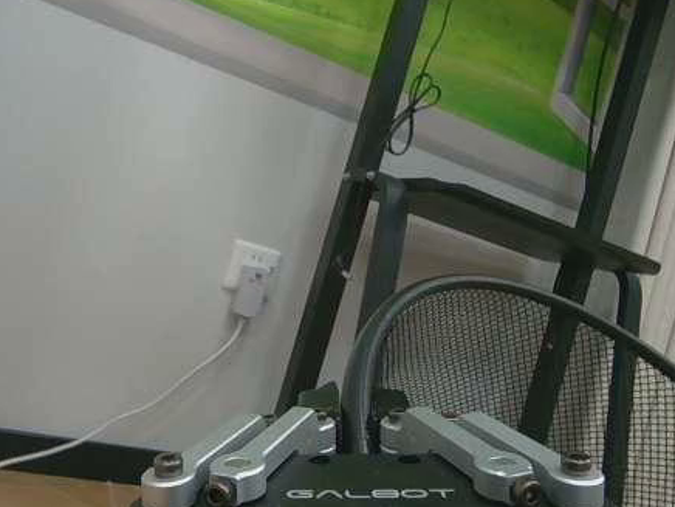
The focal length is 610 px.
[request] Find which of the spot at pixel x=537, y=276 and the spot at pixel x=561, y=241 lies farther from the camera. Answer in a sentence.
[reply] The spot at pixel x=537, y=276 is more distant.
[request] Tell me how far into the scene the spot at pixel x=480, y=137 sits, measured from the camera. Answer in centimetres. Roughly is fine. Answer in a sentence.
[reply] The spot at pixel x=480, y=137 sits about 119 centimetres away.
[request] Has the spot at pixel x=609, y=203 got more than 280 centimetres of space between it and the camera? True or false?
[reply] false
